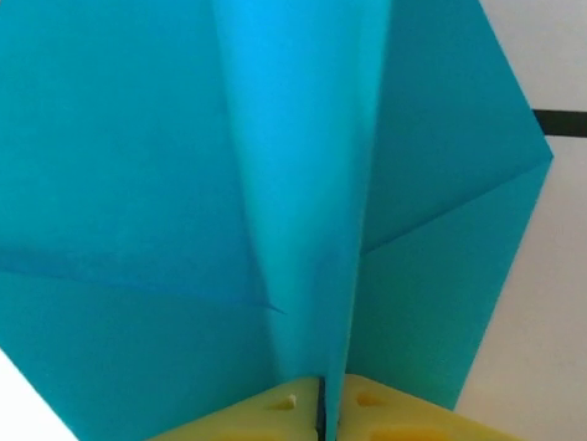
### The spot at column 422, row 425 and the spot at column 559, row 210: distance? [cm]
Around 4.1 centimeters, point to point.

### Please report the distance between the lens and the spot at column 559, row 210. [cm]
7.8 centimeters.

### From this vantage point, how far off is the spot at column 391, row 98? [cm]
7.8 centimeters from the camera.

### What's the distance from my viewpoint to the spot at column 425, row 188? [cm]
Maybe 8.0 centimeters.

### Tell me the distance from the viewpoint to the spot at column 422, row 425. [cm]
It's roughly 6.9 centimeters from the lens.

